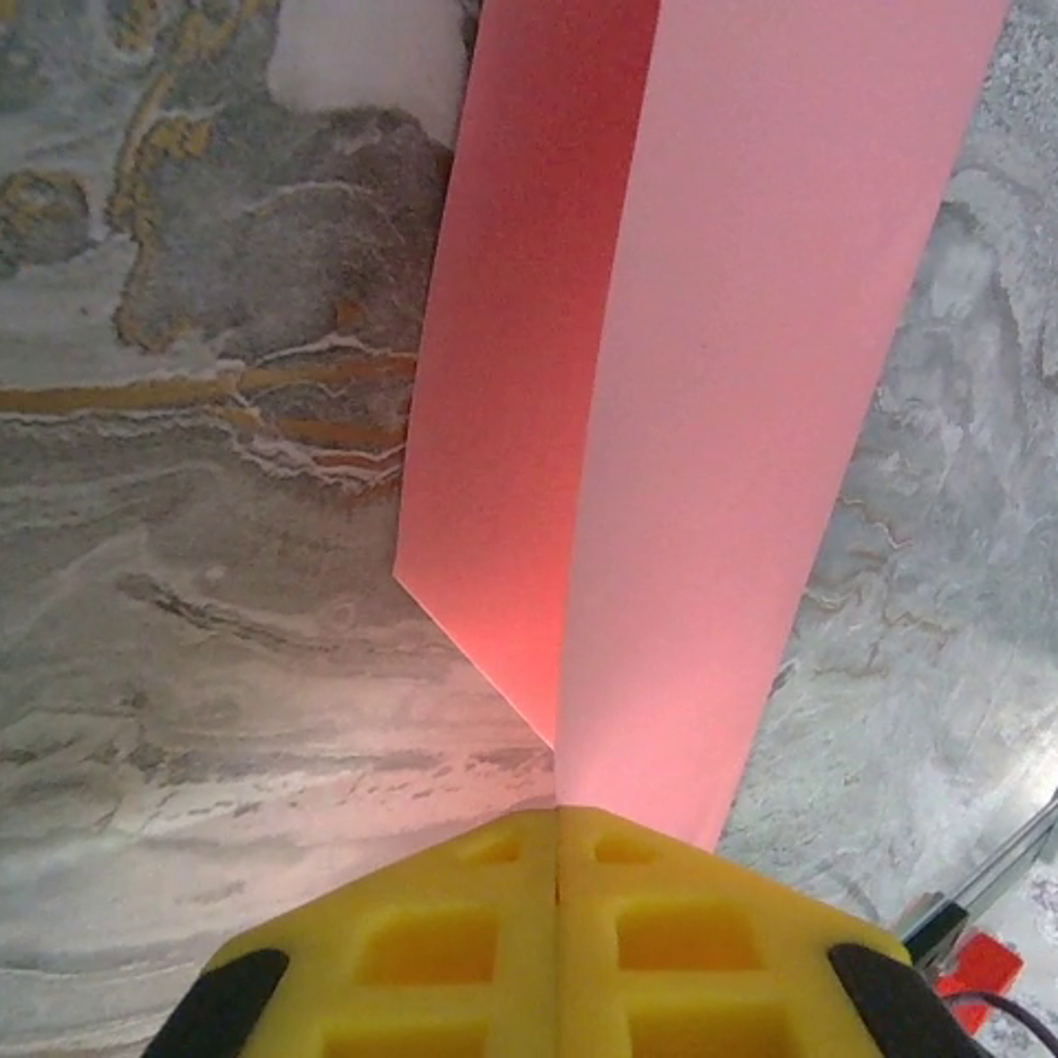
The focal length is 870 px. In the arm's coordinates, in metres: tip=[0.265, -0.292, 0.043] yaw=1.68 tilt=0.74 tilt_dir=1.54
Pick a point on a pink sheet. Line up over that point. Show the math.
Pink sheet: at (675, 270)
Where the gripper would land: (397, 716)
Offset right in the picture ≈ 0.022 m
Offset up in the picture ≈ 0.057 m
Picture right, in the arm's axes = (cos(yaw), sin(yaw)) = (cos(1.68), sin(1.68)) = (-0.109, 0.994)
Picture up, in the arm's axes = (-sin(yaw), cos(yaw)) = (-0.994, -0.109)
Move = offset right × picture right + offset up × picture up = 0.022 × (-0.109, 0.994) + 0.057 × (-0.994, -0.109) = (-0.059, 0.016) m
Target = tip + move = (0.265, -0.292) + (-0.059, 0.016) = (0.206, -0.276) m
Length of the move = √((-0.059)² + 0.016²) = 0.061 m
Already lined up (within 0.02 m)? 0.061 ≥ 0.02, so no
